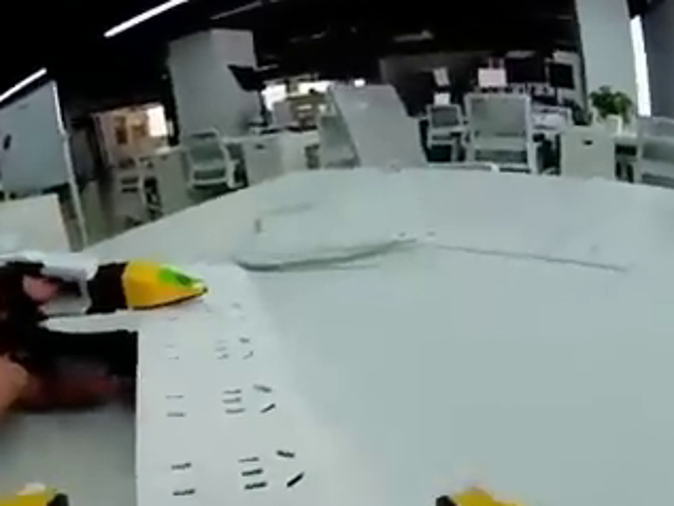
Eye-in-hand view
[request] quick q: the spot at (x=211, y=158) farther from cam than the white power strip @ (x=222, y=441)? Return a boolean.
[reply] True
[request] Quick one: depth of the spot at (x=122, y=417)? Roughly is fine.
[reply] 23 centimetres
[request] Compute the depth of the spot at (x=390, y=358) in camera coordinates. Roughly is fine.
[reply] 29 centimetres
[request] Find how much deeper the spot at (x=424, y=115) is than the spot at (x=464, y=405) in this image. Roughly is fine.
[reply] 532 centimetres
